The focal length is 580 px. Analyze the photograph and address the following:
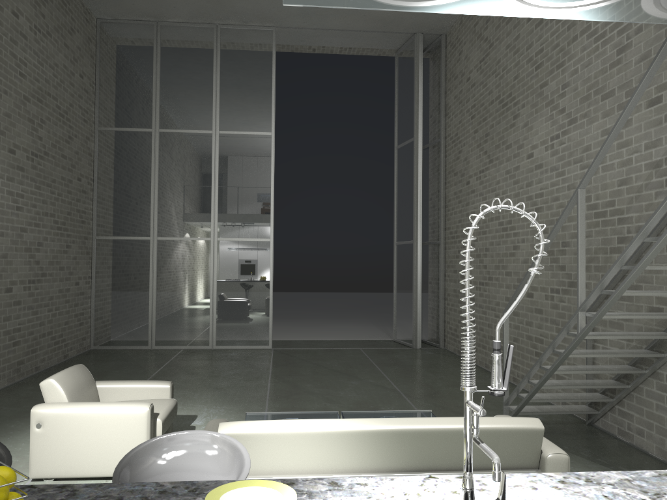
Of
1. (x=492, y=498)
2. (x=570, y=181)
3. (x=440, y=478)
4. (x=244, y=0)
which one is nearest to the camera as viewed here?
(x=492, y=498)

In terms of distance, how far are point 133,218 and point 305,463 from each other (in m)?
8.31

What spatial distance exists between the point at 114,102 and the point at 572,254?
829 cm

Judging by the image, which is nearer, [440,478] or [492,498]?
[492,498]

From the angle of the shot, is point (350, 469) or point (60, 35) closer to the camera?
point (350, 469)

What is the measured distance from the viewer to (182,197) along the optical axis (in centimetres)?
1056

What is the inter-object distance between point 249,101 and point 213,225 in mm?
2391

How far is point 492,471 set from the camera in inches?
43.9

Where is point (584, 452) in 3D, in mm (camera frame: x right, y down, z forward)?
(2117, 1710, 4869)

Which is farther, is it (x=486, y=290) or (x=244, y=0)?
(x=244, y=0)

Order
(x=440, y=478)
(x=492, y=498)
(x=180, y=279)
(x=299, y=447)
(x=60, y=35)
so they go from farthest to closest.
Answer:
1. (x=180, y=279)
2. (x=60, y=35)
3. (x=299, y=447)
4. (x=440, y=478)
5. (x=492, y=498)

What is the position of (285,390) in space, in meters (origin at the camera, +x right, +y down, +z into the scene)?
(-0.59, 1.74, 7.13)

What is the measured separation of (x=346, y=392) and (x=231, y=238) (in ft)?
14.9

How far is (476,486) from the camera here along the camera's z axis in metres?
1.54

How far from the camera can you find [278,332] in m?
13.3

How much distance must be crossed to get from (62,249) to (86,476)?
574 centimetres

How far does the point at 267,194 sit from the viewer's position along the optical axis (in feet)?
35.1

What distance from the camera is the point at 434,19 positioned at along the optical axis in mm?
10423

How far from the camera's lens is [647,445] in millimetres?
4870

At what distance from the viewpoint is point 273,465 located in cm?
312

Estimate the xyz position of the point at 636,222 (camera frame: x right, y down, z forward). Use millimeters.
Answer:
(2655, -243, 5069)

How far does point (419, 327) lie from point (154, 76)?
265 inches

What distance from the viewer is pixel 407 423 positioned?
10.4ft
